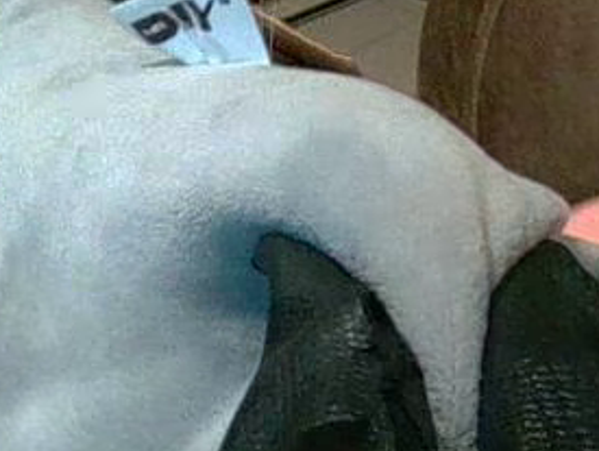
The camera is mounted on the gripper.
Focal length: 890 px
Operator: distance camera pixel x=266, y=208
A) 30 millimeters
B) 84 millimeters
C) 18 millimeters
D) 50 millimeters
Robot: B
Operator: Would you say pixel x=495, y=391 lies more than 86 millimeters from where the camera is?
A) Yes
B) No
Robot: B
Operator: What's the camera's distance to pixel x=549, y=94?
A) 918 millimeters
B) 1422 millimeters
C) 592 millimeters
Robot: C
